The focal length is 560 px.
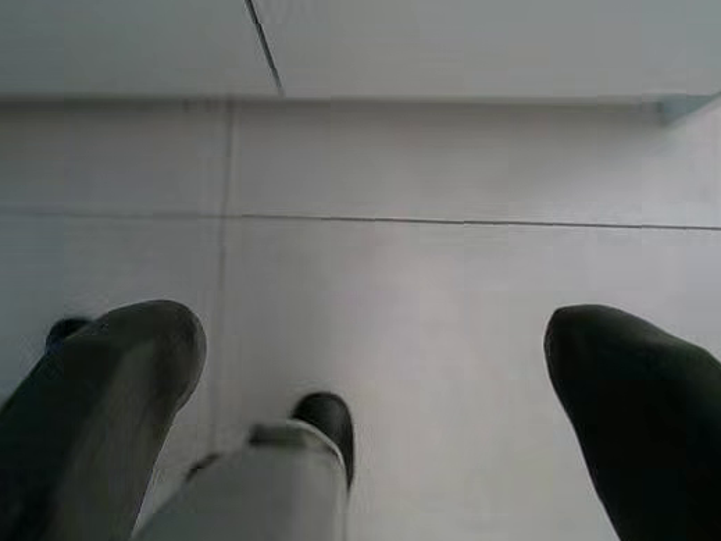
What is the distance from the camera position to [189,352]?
100mm

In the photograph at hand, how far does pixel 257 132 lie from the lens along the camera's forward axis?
24.98 inches

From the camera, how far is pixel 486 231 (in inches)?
24.11

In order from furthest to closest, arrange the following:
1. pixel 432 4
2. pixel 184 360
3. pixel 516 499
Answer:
1. pixel 516 499
2. pixel 432 4
3. pixel 184 360

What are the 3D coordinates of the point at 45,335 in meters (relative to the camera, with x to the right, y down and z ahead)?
(-0.365, 0.076, 0.633)

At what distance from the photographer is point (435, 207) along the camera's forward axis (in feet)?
2.015

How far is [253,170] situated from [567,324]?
0.570m

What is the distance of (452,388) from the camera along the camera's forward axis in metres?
0.608

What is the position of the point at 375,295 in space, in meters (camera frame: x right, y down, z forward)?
(0.016, 0.027, 0.620)

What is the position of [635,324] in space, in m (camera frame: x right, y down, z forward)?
(0.042, 0.008, 0.089)

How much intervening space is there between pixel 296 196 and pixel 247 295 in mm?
123

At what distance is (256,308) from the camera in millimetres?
624

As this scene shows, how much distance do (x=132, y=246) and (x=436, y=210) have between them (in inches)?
13.65

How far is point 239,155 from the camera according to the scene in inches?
24.99

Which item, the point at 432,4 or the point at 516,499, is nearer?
the point at 432,4

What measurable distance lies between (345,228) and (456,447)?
0.860 feet

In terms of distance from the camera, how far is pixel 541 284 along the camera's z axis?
2.003 feet

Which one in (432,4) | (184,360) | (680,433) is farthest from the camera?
(432,4)

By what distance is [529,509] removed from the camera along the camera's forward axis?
0.598 meters

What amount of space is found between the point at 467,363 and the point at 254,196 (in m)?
0.297

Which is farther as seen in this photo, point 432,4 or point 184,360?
point 432,4

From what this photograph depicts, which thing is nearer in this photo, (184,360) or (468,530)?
(184,360)

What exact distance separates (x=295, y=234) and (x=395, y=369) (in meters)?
0.184
